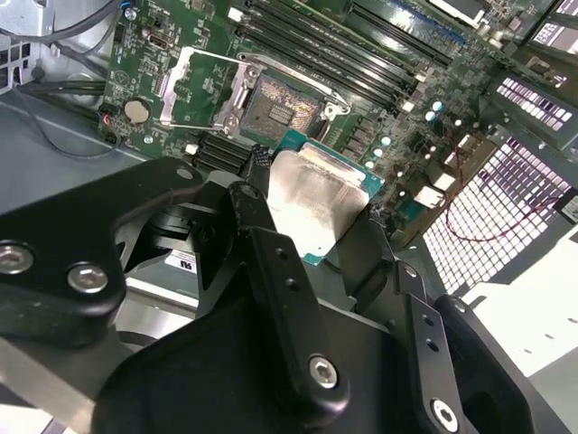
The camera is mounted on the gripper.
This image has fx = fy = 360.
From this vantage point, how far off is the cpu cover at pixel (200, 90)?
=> ~29.9 cm
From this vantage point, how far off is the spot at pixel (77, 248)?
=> ~6.5 cm
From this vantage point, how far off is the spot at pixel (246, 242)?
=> ~8.8 cm
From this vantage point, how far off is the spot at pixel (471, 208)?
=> ~28.7 cm
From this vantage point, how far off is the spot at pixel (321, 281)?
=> ~31.8 cm
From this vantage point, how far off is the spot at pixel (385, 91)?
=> ~29.2 cm
